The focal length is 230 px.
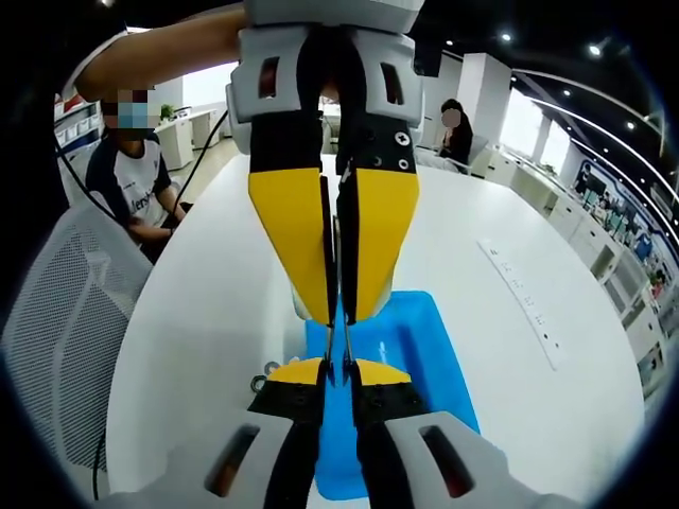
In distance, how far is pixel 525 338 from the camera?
0.754 ft

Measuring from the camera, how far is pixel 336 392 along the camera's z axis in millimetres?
174

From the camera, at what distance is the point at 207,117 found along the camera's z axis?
268.1 cm

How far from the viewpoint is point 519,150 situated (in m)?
3.257

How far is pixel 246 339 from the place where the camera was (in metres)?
0.204

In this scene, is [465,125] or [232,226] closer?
[232,226]

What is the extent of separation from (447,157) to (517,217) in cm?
160.3

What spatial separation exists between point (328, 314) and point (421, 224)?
0.388 meters

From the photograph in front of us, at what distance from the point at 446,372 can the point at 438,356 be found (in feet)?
0.058

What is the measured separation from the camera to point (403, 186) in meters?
0.066

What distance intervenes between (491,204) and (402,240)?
70.8 centimetres

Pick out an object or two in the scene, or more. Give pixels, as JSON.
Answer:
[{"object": "washers", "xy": [262, 378]}]

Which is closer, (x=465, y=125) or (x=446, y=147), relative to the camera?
(x=465, y=125)

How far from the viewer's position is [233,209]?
37.8 cm

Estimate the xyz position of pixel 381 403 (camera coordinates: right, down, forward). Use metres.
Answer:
(0.014, 0.052, 0.068)

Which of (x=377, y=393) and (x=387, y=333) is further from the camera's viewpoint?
(x=387, y=333)

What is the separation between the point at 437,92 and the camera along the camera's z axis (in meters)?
2.942

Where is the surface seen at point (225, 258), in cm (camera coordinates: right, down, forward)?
(-16.2, -0.1, 28.4)
